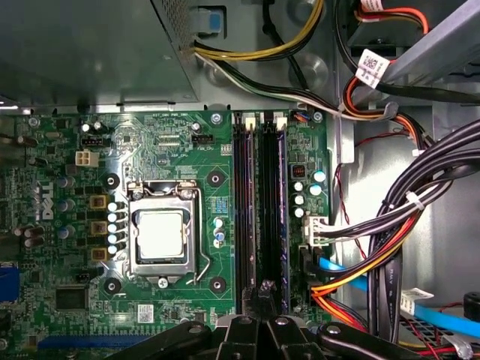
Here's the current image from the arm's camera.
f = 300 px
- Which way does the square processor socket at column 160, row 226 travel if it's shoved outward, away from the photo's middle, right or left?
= left
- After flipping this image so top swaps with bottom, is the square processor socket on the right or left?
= left
